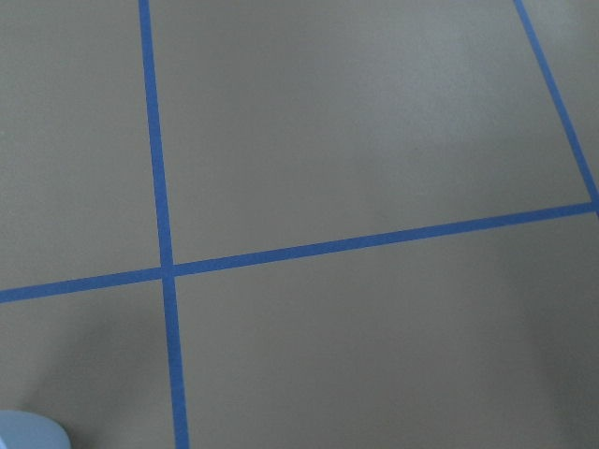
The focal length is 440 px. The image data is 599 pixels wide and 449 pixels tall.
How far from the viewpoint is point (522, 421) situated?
347 mm

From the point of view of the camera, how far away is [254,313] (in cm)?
35.4

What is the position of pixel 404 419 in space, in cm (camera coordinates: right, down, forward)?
(8.2, 15.0, 34.0)

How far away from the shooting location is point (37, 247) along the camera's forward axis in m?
0.353

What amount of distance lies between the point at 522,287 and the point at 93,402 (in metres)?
0.362

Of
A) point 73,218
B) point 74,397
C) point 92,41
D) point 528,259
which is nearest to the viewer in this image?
point 74,397

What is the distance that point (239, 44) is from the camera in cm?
42.9

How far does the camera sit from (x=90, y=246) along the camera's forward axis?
0.357 metres

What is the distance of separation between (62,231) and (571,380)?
44.0 centimetres

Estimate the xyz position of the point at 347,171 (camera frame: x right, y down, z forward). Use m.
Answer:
(0.044, -0.051, 0.399)

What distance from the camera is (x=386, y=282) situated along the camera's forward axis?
371 mm

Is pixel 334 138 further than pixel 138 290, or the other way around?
pixel 334 138

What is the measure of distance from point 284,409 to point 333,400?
0.038m

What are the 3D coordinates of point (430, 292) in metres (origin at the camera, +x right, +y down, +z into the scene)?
(0.111, 0.056, 0.372)

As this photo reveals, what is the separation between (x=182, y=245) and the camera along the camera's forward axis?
365mm

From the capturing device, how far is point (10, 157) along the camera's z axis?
374 millimetres

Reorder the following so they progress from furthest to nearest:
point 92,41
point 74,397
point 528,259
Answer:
point 92,41
point 528,259
point 74,397

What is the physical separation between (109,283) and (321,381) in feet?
0.610

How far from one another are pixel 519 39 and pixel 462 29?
0.208ft

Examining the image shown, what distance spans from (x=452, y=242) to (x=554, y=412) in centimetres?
15.8

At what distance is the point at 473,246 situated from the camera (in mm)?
388

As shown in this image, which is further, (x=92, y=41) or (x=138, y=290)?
(x=92, y=41)
